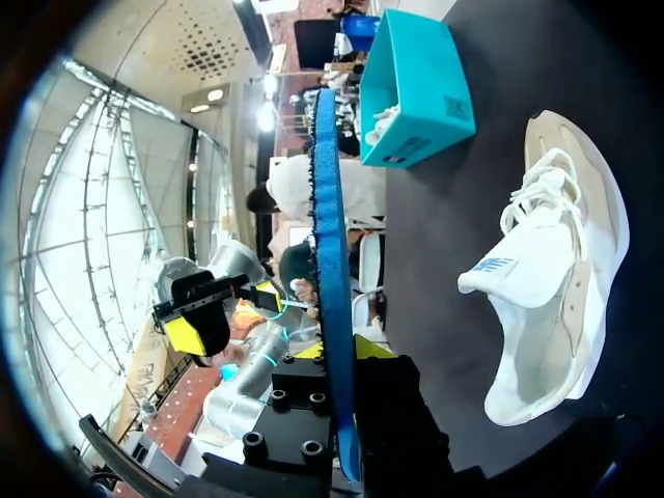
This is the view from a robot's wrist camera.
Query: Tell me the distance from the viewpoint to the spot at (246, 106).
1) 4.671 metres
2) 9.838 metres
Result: 1
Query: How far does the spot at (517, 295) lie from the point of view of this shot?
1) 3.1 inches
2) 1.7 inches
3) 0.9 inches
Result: 1
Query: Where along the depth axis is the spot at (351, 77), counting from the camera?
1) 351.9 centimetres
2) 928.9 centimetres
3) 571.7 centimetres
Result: 1
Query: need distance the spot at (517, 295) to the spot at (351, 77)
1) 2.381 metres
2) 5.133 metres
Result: 2
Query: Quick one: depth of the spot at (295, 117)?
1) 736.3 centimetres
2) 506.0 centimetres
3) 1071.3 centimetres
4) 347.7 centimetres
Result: 2
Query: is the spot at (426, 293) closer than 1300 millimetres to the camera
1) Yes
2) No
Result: 1
